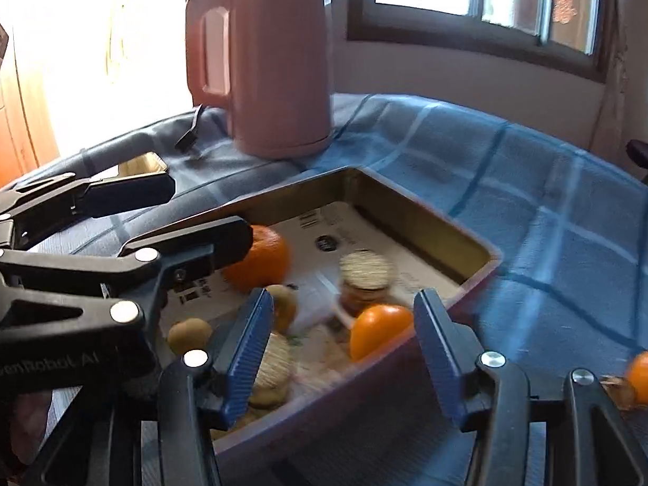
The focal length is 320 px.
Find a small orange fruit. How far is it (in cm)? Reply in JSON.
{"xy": [265, 265], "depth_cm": 19.4}
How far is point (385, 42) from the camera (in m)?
1.065
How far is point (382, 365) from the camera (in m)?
0.127
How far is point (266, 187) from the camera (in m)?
0.327
